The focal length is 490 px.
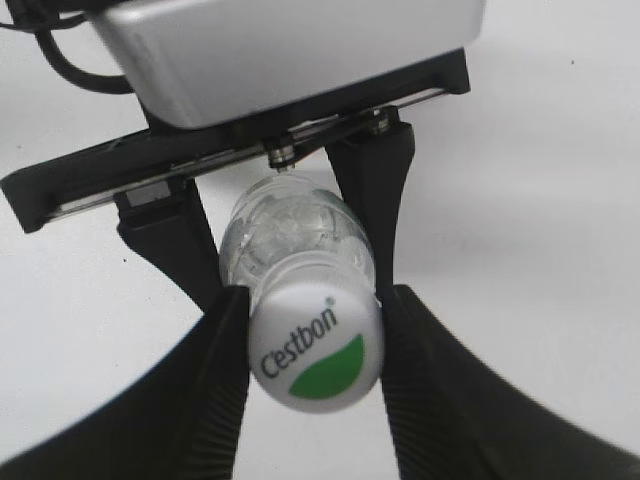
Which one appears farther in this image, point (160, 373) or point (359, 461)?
point (359, 461)

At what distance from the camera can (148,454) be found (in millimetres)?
60

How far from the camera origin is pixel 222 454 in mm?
91

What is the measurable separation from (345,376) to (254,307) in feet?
0.09

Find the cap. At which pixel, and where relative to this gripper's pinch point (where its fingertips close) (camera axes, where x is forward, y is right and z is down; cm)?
[315,344], offset (-1.6, 0.0, 0.1)

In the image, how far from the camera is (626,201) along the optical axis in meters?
0.31

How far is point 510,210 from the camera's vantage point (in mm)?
305

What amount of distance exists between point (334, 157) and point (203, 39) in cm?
12.0

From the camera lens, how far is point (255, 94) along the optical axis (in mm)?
91

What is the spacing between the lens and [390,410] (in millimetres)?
112

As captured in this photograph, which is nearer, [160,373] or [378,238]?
[160,373]

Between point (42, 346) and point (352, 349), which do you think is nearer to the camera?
point (352, 349)

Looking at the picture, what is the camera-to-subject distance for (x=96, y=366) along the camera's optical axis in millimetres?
285

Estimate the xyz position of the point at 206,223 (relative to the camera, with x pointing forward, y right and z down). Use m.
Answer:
(0.188, -0.044, 0.001)

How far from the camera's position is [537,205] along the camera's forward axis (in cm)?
30.6

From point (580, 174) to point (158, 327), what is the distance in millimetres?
272

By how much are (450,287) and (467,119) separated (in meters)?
0.10

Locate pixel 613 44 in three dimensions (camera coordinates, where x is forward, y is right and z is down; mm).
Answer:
(298, 176, -107)
